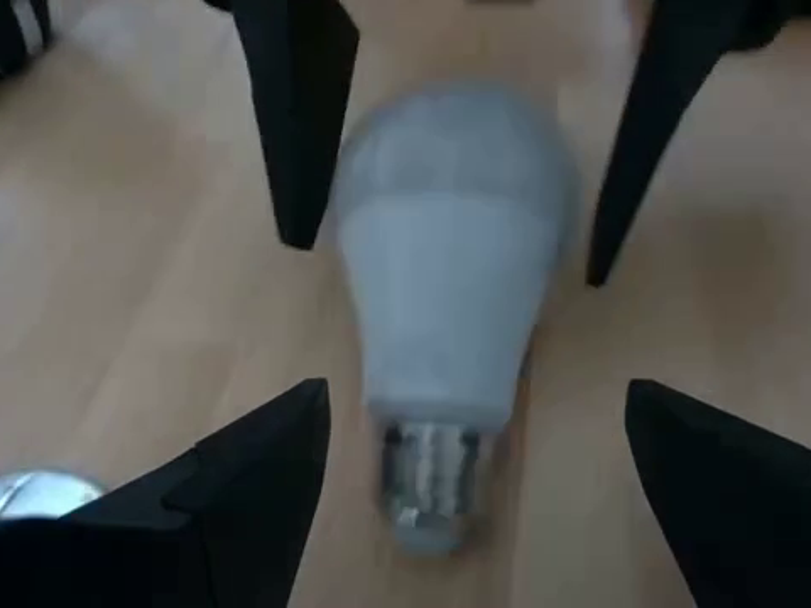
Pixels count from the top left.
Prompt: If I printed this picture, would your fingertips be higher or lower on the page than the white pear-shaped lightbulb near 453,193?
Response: lower

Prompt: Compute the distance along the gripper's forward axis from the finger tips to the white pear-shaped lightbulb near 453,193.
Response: 19 millimeters

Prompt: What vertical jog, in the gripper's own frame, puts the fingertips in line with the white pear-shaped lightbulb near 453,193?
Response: 39 millimeters up

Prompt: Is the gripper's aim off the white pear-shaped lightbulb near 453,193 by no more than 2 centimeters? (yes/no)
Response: no

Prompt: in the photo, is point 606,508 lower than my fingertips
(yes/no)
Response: yes

